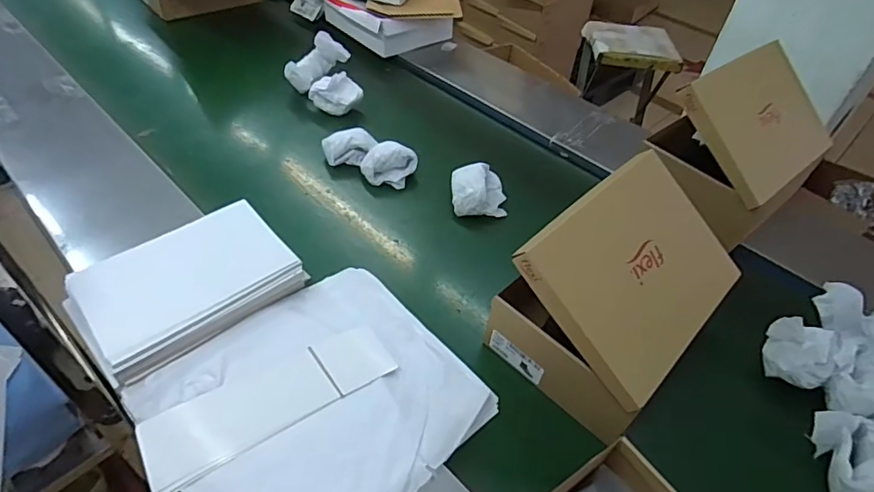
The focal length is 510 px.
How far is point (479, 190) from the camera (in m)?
1.040
